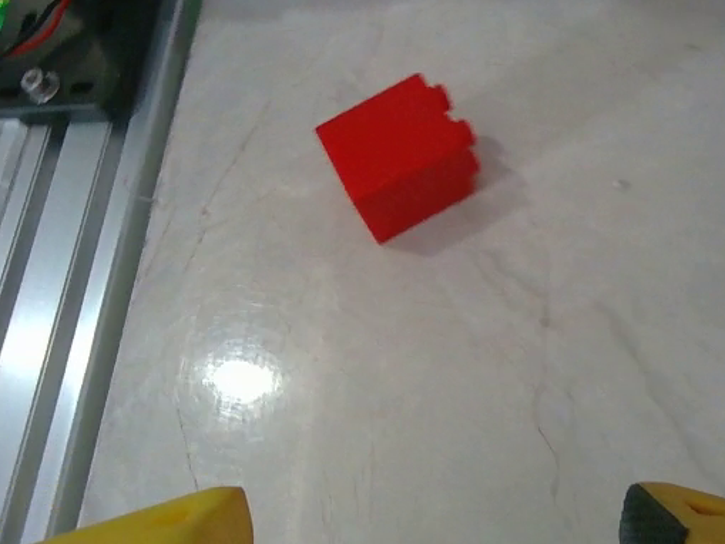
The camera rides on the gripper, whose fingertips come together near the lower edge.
distance camera to the stray red lego brick near (396,157)	17 cm
distance camera to the frame rail near (66,319)	21 cm
the frame rail near (66,319) left or right of hand	Left
shift to point the jaws at the stray red lego brick near (396,157)	Left by 1 cm and up by 4 cm
